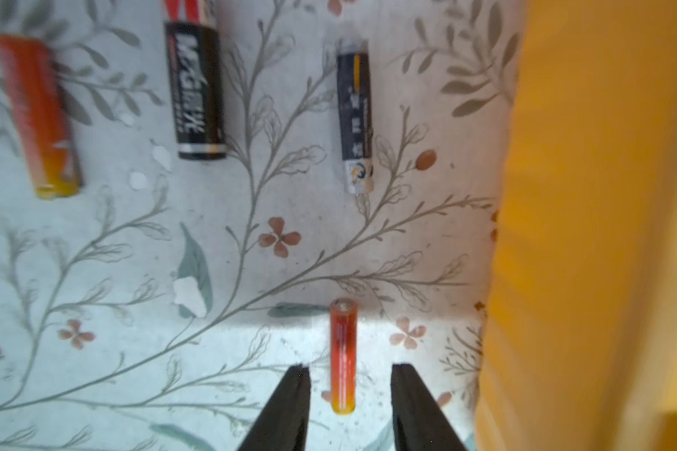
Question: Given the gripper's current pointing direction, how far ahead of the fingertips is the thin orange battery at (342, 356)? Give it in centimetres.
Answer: About 1.2 centimetres.

